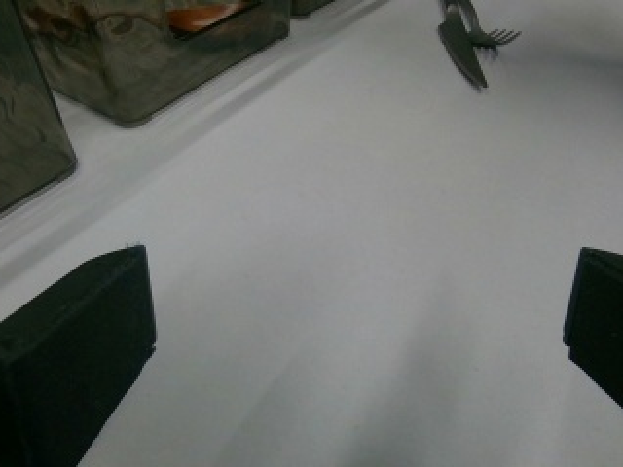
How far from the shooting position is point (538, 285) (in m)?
0.170

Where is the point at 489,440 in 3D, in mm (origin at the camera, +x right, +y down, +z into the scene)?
(55, 64, 128)

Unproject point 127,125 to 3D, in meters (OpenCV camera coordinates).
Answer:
(-0.093, -0.055, 0.217)

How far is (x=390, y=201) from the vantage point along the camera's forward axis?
0.197 m

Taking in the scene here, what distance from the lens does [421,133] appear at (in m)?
0.236

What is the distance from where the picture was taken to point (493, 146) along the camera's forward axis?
9.15 inches

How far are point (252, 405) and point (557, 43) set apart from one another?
356mm

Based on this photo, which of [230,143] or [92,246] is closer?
[92,246]

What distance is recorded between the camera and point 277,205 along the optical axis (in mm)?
190

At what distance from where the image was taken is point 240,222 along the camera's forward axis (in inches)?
7.15

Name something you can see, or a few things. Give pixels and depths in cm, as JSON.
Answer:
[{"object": "knife", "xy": [462, 45], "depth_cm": 30.7}]

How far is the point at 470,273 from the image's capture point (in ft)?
0.564

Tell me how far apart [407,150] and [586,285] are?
15.5 centimetres

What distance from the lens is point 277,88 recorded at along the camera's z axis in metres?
0.255

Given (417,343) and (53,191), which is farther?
(53,191)

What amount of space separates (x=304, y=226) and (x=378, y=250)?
0.109 ft

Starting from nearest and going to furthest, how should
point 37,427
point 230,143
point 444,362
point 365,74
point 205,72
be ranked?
point 37,427 < point 444,362 < point 230,143 < point 205,72 < point 365,74
